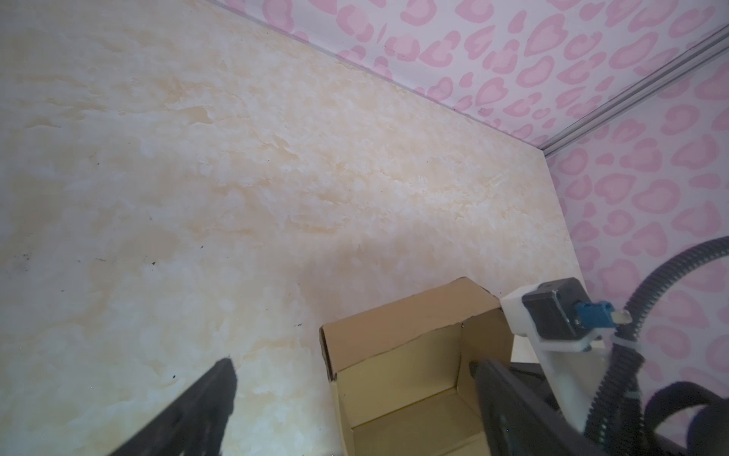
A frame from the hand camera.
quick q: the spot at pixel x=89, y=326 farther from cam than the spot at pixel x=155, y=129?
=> no
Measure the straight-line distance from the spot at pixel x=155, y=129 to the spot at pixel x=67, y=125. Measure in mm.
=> about 80 mm
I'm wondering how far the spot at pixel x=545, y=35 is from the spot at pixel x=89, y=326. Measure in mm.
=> about 818 mm
